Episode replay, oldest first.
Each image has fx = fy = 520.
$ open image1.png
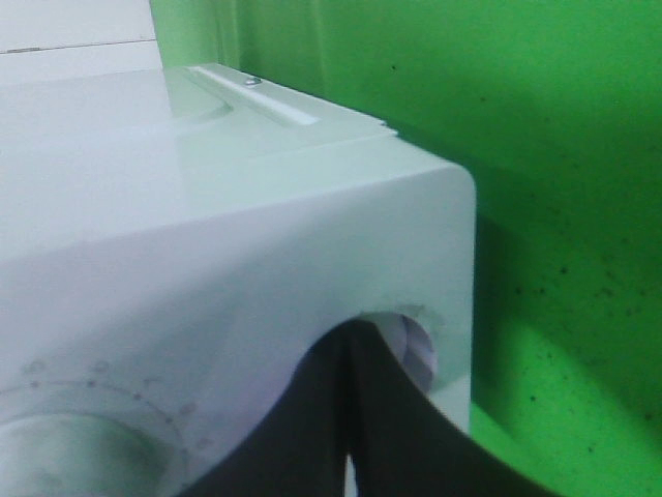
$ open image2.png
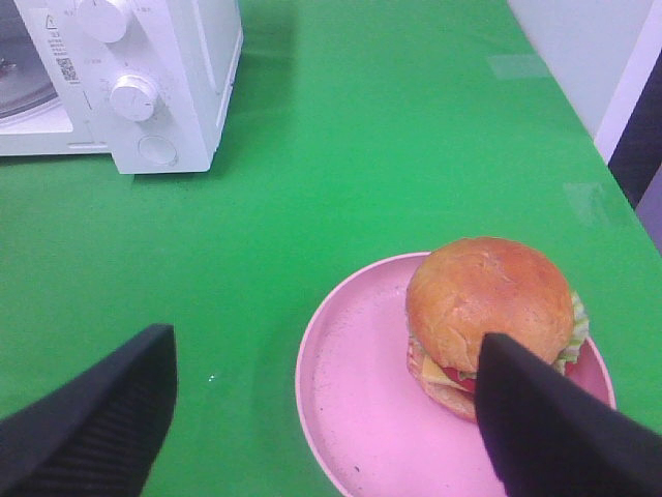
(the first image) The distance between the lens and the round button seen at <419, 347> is 119 millimetres.
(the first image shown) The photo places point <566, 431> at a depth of 122 millimetres.
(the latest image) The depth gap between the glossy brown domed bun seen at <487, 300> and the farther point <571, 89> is 298 millimetres.
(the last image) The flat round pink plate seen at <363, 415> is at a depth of 356 millimetres.
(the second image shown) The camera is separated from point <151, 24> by 404 millimetres.
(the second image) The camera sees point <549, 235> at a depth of 458 millimetres.
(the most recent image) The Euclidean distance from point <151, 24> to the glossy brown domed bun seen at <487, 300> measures 321 millimetres.
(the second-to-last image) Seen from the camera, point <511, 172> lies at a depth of 119 millimetres.
